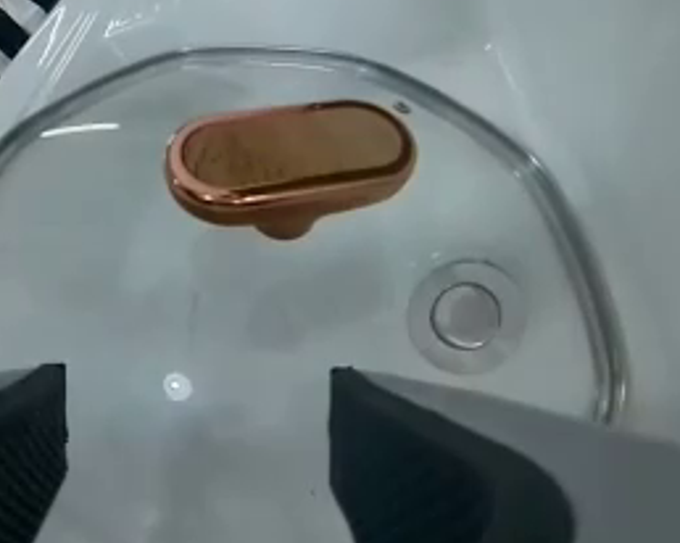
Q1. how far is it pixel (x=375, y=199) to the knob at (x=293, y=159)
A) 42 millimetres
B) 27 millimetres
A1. B)

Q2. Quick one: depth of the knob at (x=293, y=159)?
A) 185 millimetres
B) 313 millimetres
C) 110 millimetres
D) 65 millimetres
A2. C)

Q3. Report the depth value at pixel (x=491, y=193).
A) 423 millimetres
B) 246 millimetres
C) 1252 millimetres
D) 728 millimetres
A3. B)

